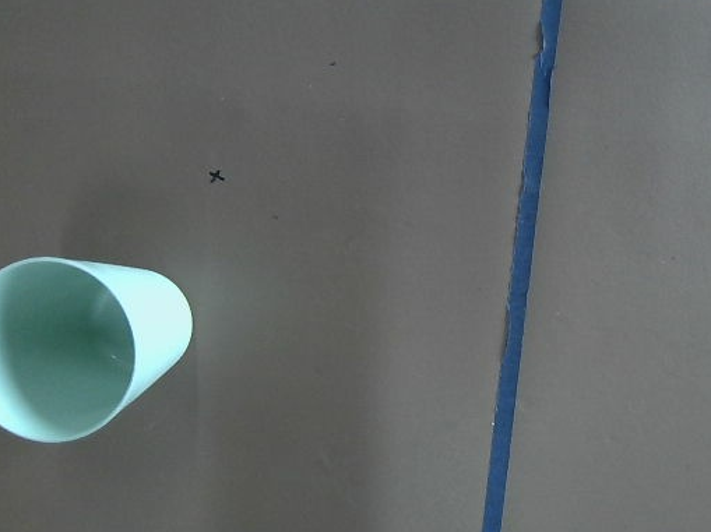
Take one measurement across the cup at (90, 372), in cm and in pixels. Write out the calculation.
Physical size ≈ 7.1 cm
Edge pixels: (90, 263), (90, 433)
Size in the image = 433 − 263 = 170 px
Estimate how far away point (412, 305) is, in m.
0.342
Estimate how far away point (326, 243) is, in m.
0.341
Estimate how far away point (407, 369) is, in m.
0.345
